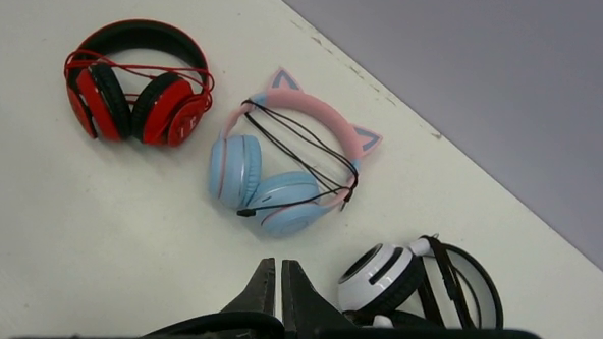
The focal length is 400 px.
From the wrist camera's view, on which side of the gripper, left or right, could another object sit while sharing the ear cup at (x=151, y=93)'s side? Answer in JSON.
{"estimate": "left"}
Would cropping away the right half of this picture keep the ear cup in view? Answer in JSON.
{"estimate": "yes"}
